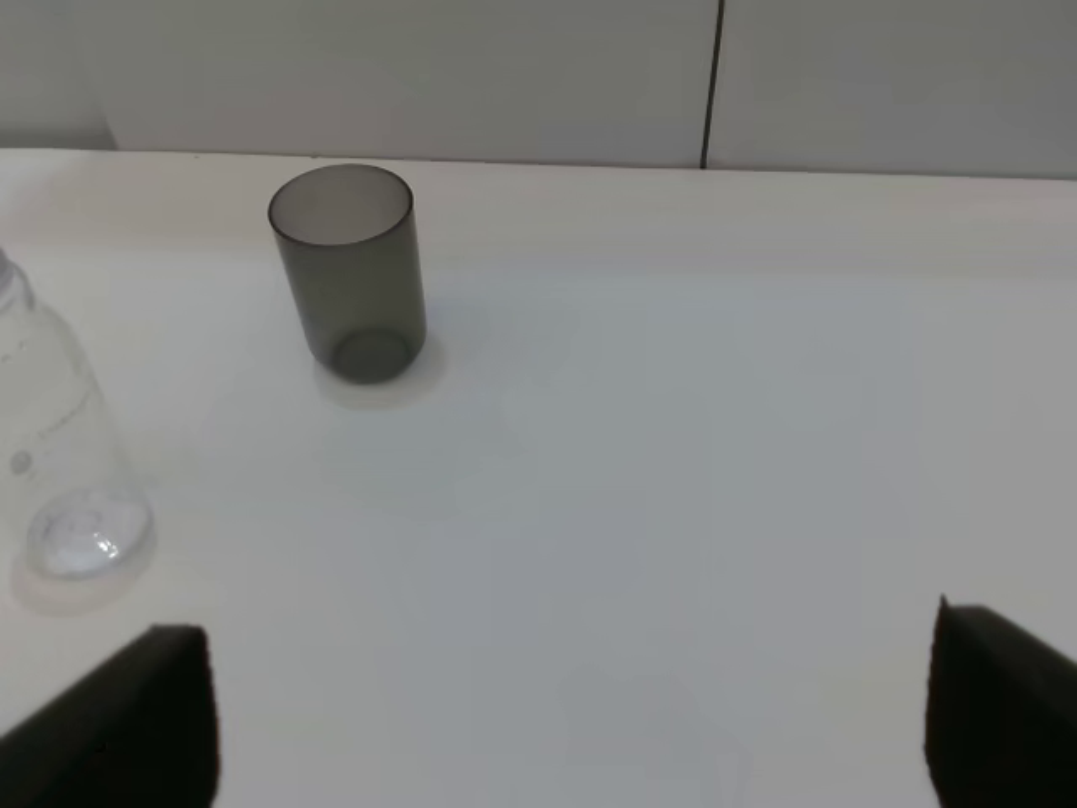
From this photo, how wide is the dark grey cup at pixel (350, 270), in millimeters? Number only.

62

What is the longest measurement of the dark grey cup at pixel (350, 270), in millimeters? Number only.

107

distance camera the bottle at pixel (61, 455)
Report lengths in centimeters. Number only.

40.4

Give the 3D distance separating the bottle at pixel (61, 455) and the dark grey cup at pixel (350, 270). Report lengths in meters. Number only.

0.142

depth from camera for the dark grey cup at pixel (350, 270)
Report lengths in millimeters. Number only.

462

